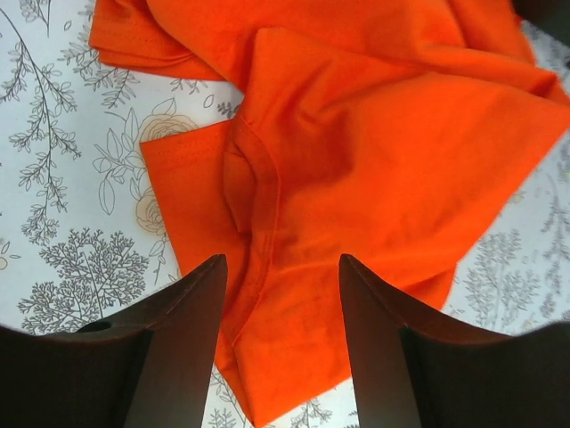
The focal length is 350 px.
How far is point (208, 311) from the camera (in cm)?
11.4
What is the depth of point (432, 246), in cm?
22.1
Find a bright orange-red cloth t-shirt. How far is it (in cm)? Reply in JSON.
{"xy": [393, 120], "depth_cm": 19.8}
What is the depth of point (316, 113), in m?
0.20
